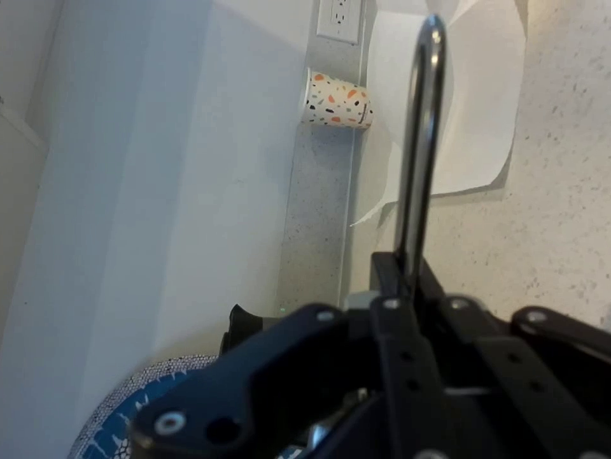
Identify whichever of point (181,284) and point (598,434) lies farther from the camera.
point (181,284)

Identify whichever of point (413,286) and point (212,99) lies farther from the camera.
point (212,99)

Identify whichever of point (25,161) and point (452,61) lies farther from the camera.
point (25,161)

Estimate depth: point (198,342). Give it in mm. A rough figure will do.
~731 mm

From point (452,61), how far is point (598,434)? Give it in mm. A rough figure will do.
~417 mm

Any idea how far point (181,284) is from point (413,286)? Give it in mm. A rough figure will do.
~646 mm

